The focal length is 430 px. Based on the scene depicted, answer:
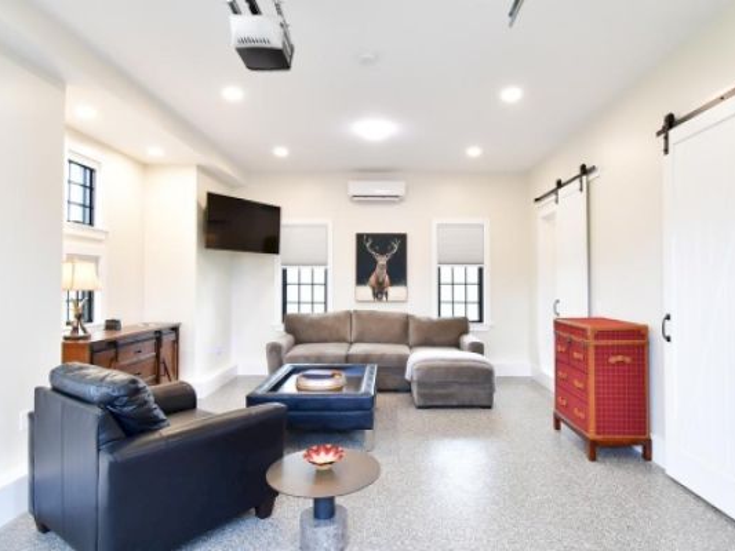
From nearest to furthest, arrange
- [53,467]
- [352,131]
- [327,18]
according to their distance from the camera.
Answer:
[53,467] < [327,18] < [352,131]

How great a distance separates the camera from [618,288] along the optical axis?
3.55 metres

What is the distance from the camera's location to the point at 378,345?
556 centimetres

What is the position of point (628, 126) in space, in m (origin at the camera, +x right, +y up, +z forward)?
(2.15, 1.23, 3.42)

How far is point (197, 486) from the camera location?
207 cm

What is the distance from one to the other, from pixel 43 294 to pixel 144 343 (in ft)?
5.18

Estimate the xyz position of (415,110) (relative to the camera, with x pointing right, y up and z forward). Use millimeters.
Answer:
(457, 1539, 3966)

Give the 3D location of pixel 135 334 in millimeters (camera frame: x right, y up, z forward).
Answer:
(-2135, -542, 4048)

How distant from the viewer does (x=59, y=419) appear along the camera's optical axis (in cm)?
211

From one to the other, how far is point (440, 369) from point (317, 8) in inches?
133

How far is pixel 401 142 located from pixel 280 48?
2.76m

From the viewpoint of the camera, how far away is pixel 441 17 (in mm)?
2570

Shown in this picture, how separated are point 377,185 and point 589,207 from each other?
111 inches

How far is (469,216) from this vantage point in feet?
19.9

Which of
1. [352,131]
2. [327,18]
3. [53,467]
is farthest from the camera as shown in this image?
[352,131]

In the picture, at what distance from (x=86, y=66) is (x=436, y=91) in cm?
254

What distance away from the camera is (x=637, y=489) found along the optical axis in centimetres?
265

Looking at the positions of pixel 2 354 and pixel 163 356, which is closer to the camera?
pixel 2 354

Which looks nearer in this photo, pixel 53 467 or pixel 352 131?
pixel 53 467

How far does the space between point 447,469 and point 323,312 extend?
135 inches

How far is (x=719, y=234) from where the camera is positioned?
7.74 ft

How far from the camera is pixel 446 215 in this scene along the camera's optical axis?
20.0 ft

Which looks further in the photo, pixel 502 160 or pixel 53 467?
pixel 502 160
